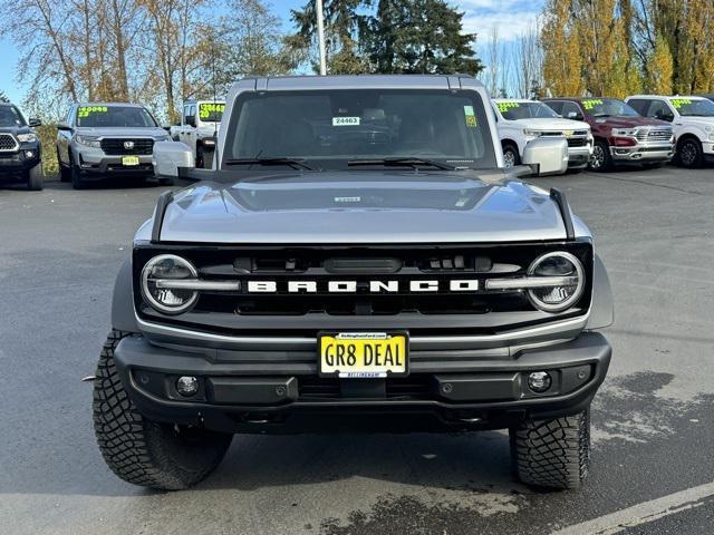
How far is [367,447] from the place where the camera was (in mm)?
4008

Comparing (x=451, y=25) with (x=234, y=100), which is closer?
(x=234, y=100)

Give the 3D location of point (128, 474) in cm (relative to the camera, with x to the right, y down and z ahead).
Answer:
(-95, 87, 334)

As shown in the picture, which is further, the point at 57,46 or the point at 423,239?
the point at 57,46

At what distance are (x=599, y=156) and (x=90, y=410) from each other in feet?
57.3

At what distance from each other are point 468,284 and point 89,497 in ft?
6.33

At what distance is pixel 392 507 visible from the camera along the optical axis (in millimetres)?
3359

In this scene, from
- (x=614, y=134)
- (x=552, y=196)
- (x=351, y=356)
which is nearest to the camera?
(x=351, y=356)

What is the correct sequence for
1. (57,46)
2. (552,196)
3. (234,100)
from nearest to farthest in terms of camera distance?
(552,196), (234,100), (57,46)

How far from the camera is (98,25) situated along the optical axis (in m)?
27.7

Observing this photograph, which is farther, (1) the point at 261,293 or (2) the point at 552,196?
(2) the point at 552,196

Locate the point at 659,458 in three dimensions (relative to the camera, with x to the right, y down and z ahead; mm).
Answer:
(1439, 909, 3797)

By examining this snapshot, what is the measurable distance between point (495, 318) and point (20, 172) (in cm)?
1629

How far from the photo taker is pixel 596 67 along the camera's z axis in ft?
120

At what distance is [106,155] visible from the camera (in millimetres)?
17078

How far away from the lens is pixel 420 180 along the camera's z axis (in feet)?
12.4

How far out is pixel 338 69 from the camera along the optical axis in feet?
115

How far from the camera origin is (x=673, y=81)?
121ft

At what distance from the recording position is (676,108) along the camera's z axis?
66.9 ft

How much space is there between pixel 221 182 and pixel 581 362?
6.80 feet

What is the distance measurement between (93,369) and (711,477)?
3747 millimetres

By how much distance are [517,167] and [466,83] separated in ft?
2.31

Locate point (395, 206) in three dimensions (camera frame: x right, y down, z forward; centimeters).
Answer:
(15, -24, 312)
